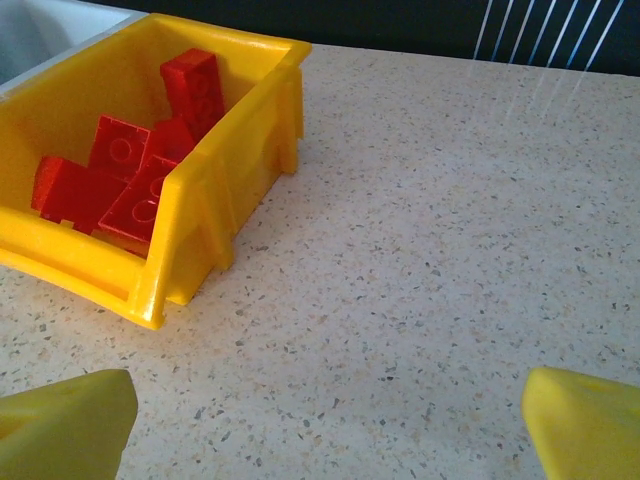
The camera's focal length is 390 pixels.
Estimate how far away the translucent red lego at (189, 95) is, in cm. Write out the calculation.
Real span ≈ 3.5 cm
Edge pixels: (169, 102), (220, 87)
Span in the image = √((220 − 169)² + (102 − 87)²) = 53 px
Distance = focal length × real span / span in the image = 390 × 3.5 / 53 = 25.8 cm
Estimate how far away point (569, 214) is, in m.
0.252
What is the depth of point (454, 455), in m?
0.161
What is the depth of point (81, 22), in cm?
28.2
